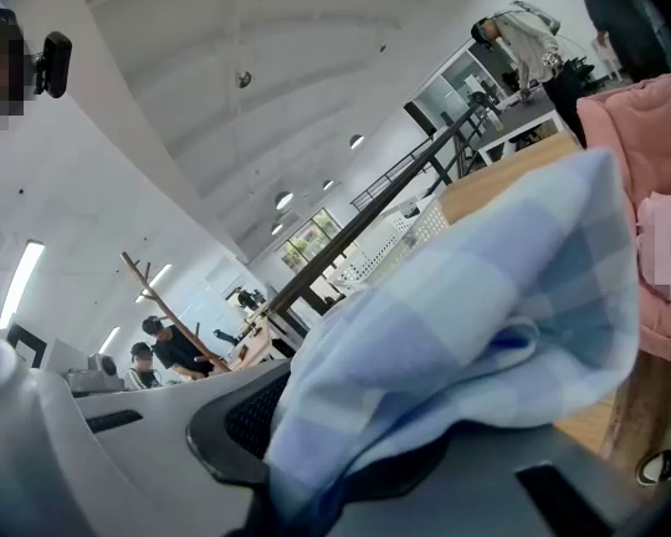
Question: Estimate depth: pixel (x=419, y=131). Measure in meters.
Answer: 4.84

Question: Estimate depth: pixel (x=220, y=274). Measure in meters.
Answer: 4.46

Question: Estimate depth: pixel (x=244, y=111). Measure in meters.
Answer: 2.47

